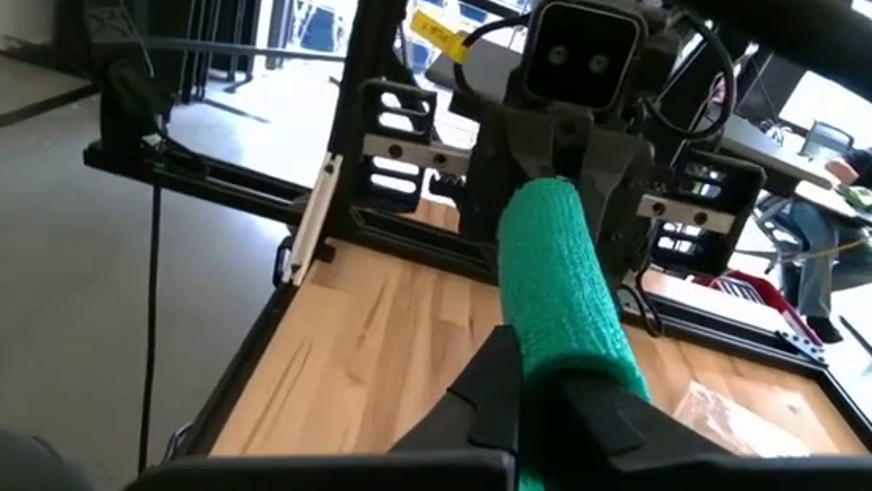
Looking through the gripper camera, what's the vertical distance between the gripper's aim line and the teal bandage roll, in millimetres? Digits only. Positive means up.
+14
State the lateral offset of the teal bandage roll with respect to the gripper tips. (in millimetres) Digits only. Count right as positive.
+5
Say the depth of the teal bandage roll. (in millimetres) Digits only.
97
